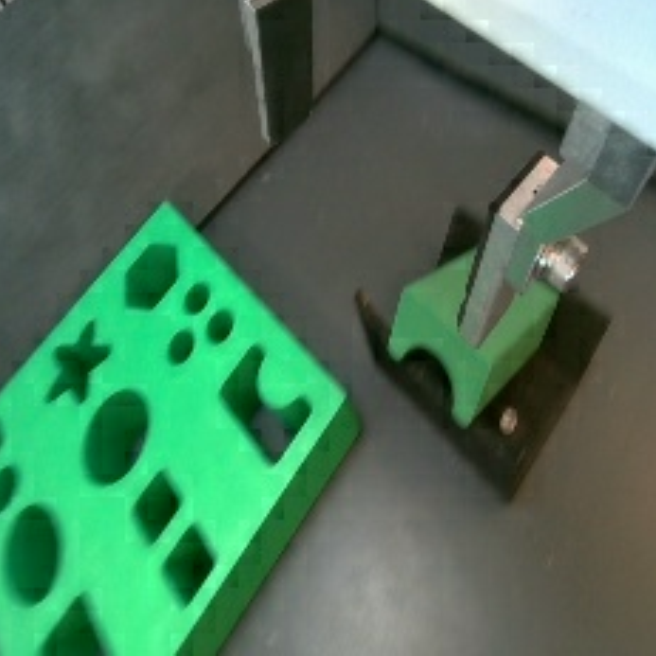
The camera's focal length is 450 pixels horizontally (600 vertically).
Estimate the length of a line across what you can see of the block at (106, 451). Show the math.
True size ≈ 23.7 cm
Opposite edges: (18, 376), (260, 582)
Size in the image = sqrt((260 - 18)^2 + (582 - 376)^2) = 318 px
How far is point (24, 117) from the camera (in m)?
0.382
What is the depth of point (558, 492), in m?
0.279
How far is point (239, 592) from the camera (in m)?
0.276
